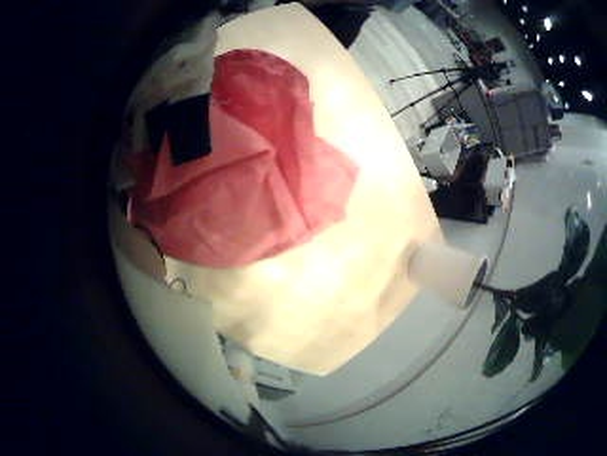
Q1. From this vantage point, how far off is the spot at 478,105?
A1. The camera is 113.8 cm from the spot at 478,105.

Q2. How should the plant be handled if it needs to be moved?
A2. It should be moved slowly and gently, without pulling or bending its leaves.

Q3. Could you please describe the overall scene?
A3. The photograph is a wide-angle, strongly curved view in which a crumpled red cloth lies on a brightly lit, cream-coloured surface. A white cylindrical object and a plant with dark green leaves appear on the right, while assorted equipment and thin black legs are visible towards the upper right. The edges of the image fall away into darkness.

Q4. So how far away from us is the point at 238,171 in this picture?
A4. I'd estimate 15.2 cm.

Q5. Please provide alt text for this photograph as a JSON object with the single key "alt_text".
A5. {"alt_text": "Fisheye view of a crumpled red cloth on a brightly lit pale surface, with a dark green leafy plant to one side."}

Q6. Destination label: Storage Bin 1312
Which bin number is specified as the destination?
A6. The specified destination is bin number 1312.

